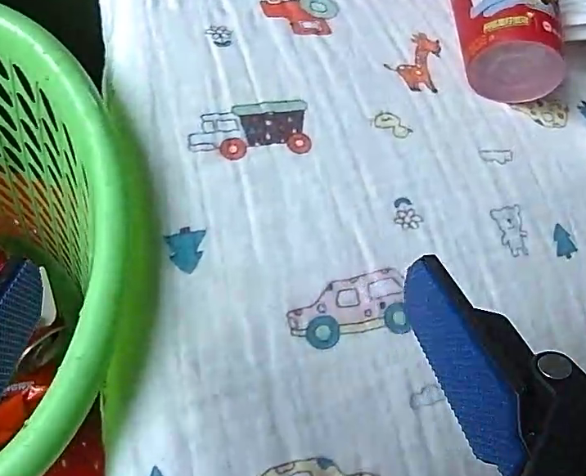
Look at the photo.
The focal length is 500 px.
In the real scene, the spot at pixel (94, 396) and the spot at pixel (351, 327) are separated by 9.5 centimetres, point to point.
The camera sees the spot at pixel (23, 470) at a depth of 12.8 centimetres.
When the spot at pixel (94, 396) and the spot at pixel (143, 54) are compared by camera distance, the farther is the spot at pixel (143, 54).
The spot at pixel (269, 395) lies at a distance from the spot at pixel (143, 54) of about 16.3 centimetres.
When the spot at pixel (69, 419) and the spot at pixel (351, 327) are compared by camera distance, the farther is the spot at pixel (351, 327).
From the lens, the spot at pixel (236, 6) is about 24.7 centimetres away.
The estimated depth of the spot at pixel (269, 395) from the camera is 17.3 centimetres.
